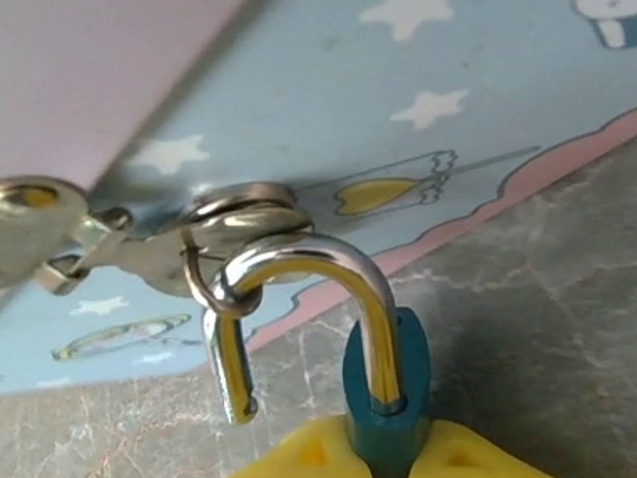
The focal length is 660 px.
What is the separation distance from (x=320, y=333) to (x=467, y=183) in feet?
0.18

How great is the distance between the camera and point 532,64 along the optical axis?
0.06 m

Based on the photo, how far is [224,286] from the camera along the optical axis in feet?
0.25

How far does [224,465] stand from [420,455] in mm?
81

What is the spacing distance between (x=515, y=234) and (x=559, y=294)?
11 millimetres

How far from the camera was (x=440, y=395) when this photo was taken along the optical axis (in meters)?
0.10

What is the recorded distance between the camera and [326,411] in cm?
12.4

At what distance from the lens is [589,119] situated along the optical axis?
0.237 ft

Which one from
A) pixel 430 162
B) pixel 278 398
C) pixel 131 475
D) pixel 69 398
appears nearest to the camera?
pixel 430 162

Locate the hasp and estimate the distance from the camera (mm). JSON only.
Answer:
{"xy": [219, 231], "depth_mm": 73}

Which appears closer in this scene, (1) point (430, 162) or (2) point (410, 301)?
(1) point (430, 162)

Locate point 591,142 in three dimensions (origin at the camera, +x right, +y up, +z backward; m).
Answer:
(0.034, 0.012, -0.078)

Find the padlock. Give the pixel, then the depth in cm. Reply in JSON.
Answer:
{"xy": [392, 398], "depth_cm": 8.0}

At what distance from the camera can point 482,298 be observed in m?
0.10

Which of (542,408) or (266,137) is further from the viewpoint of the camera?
(542,408)

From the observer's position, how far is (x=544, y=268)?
0.09 m

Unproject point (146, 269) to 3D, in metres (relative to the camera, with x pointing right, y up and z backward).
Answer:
(-0.020, -0.004, -0.081)

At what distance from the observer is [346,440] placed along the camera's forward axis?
3.42 inches
